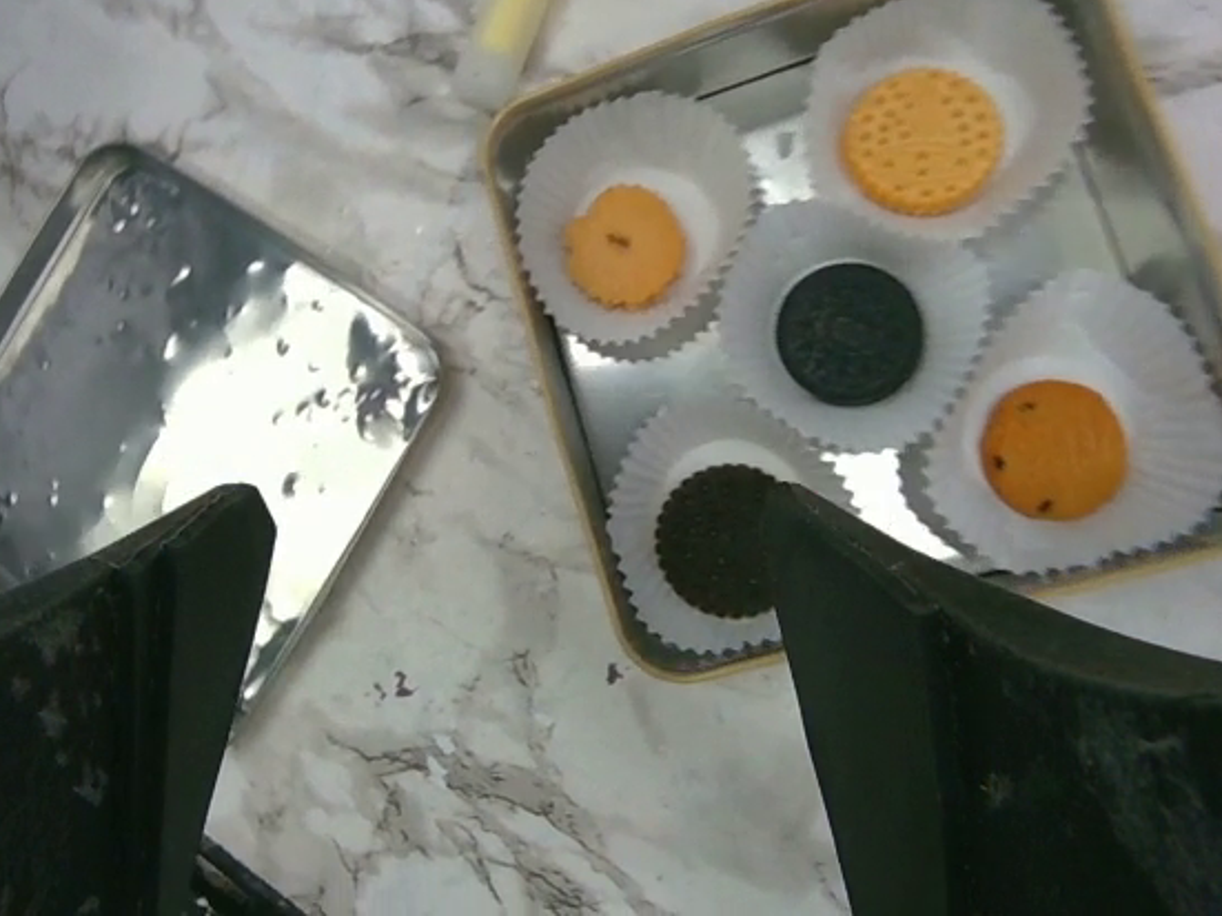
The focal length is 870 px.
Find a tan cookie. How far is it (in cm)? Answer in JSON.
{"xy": [626, 251], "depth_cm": 29.9}
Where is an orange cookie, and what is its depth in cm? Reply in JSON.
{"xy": [1054, 451], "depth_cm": 26.7}
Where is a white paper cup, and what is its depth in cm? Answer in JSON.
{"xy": [990, 29], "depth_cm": 27.2}
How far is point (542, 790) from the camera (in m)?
0.305
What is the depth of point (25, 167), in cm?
37.3
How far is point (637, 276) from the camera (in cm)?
29.5
